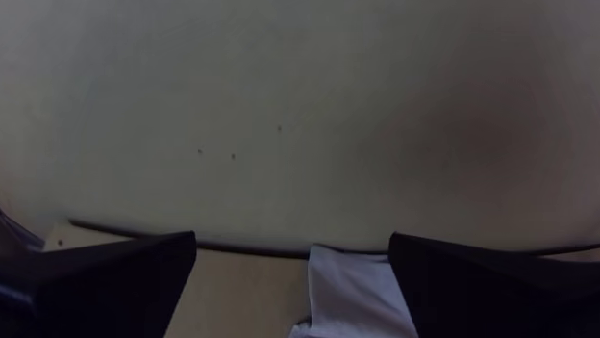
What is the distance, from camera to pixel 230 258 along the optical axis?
0.37m

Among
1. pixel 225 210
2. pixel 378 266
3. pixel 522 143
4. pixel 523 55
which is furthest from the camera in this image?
pixel 378 266

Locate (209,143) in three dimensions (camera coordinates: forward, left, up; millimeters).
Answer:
(277, 77, 21)

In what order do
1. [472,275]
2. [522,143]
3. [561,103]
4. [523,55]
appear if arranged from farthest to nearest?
1. [522,143]
2. [561,103]
3. [523,55]
4. [472,275]

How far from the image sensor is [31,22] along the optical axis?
7.14 inches

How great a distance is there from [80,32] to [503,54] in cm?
32.1

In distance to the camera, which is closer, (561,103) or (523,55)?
(523,55)

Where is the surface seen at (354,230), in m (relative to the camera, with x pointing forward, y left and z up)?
(0.365, -0.061, -0.069)

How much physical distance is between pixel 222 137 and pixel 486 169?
0.25m

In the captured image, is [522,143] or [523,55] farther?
[522,143]

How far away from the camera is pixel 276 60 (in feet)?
0.72

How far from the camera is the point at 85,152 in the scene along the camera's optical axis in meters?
0.29

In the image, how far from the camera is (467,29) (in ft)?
0.65

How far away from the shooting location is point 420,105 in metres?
0.24

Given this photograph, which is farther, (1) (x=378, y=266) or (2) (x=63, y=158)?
(1) (x=378, y=266)

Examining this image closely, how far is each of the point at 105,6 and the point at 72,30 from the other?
0.04 metres

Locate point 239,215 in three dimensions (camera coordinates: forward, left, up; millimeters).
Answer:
(350, 64, -50)

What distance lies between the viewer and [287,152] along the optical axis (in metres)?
0.28

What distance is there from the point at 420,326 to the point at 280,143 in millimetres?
210

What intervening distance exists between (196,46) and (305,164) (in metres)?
0.14

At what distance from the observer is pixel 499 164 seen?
0.29 m

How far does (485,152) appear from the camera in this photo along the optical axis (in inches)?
10.96

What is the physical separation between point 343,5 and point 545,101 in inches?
7.95
